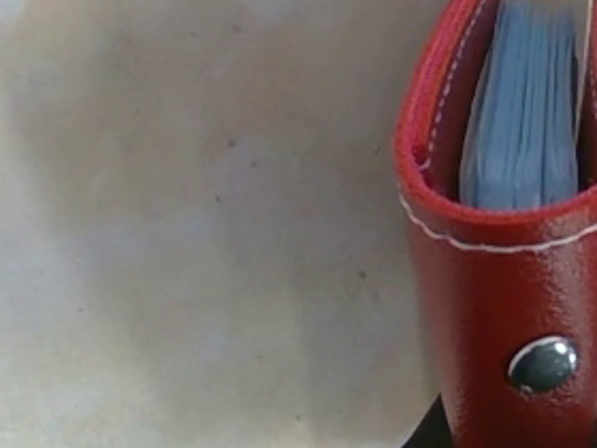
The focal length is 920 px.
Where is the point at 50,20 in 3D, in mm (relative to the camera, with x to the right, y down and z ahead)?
(-27, -23, 115)

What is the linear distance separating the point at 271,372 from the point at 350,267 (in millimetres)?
20

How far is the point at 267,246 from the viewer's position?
13.8 cm

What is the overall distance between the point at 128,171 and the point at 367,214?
0.036 metres

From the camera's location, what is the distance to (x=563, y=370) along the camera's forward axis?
8.5cm

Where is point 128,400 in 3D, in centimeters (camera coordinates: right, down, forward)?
(-2.3, 2.5, 13.9)

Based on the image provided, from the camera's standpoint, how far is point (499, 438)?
91 millimetres

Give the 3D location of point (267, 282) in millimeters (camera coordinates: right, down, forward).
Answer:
(-4, 9, 141)

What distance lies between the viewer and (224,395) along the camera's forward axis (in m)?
0.146

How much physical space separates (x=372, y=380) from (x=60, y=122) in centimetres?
6.7

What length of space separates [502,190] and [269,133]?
0.160ft

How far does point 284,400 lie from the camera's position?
151mm

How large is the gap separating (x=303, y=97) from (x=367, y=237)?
26 millimetres

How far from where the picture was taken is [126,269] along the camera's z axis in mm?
131

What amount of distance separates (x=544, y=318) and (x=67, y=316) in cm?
7.2

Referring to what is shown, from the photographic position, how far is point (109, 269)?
0.427 feet

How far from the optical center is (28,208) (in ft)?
0.403

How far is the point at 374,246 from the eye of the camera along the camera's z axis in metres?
0.146
